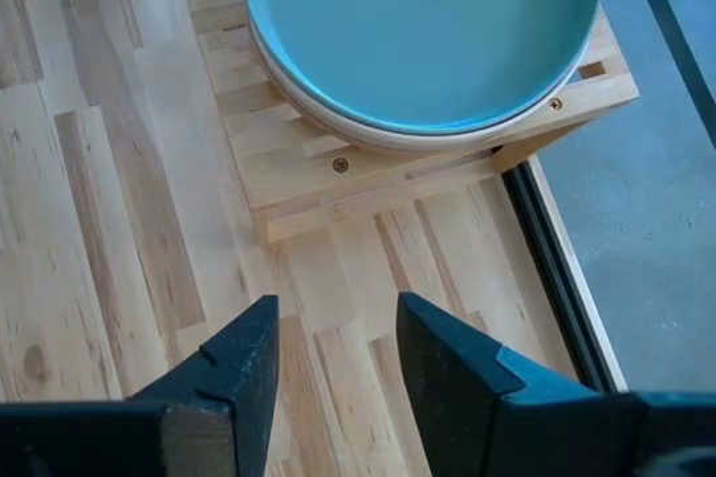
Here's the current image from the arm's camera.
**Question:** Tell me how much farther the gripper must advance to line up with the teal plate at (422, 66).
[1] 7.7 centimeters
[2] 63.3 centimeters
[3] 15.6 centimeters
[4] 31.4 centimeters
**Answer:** 3

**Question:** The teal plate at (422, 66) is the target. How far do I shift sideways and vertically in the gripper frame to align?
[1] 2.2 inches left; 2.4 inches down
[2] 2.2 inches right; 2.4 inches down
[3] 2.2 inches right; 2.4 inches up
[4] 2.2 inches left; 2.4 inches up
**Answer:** 3

